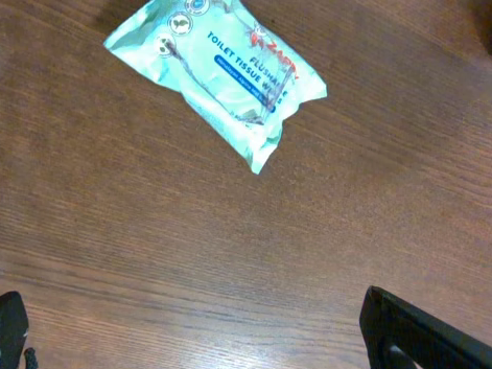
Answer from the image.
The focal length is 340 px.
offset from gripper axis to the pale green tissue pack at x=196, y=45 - 0.000 m right / 0.060 m up
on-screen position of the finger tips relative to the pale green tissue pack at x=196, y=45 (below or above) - below
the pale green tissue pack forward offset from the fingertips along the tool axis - 0.142 m
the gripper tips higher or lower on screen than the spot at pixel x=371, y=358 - higher
